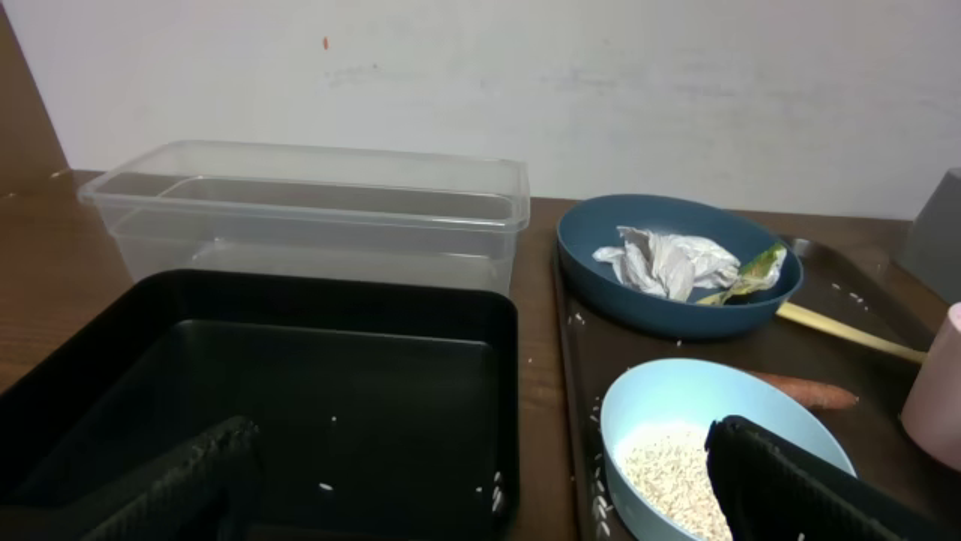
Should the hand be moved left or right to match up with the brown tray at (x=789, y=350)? right
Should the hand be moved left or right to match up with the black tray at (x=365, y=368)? left
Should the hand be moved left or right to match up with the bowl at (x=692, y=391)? right
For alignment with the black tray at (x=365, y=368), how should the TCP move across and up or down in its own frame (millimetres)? left 81 mm, down 136 mm
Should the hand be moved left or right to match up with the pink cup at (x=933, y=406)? right
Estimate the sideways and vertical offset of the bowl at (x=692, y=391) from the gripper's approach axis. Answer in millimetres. right 125 mm, down 120 mm
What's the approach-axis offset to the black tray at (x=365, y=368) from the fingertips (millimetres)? 201 mm
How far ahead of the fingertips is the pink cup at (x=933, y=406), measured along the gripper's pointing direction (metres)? 0.151 m
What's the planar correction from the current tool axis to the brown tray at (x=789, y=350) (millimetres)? right 234 mm, down 146 mm
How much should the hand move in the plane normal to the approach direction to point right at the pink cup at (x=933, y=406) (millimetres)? right 266 mm, down 125 mm
